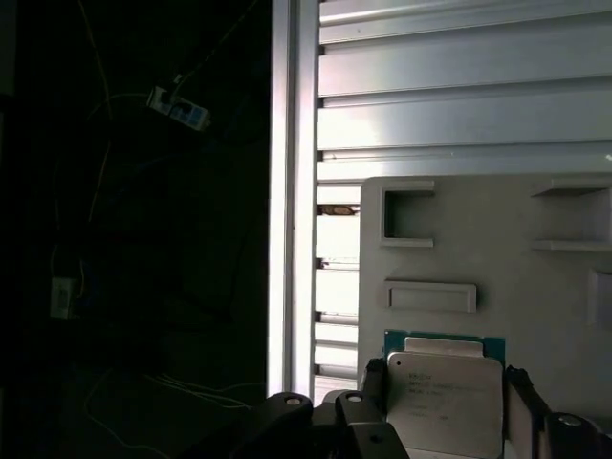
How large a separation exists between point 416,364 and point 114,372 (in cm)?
139.9

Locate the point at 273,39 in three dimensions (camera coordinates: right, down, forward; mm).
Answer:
(-23, -147, 281)

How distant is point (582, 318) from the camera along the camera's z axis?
22.3 cm

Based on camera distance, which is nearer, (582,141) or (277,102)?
(582,141)

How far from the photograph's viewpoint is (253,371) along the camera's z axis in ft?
3.75

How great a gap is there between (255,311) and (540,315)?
0.97 meters

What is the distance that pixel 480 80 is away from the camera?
0.791 feet

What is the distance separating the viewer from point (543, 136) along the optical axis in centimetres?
23.2

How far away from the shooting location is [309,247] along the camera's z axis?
27.5 cm

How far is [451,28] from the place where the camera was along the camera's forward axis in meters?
0.24

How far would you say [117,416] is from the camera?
1286 millimetres

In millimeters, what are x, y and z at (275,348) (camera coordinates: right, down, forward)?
(-21, 82, 280)

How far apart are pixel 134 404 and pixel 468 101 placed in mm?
1388

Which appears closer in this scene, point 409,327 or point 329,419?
point 329,419

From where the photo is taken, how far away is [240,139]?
1155mm

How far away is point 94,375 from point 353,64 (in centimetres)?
143.2

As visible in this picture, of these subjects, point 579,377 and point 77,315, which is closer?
point 579,377
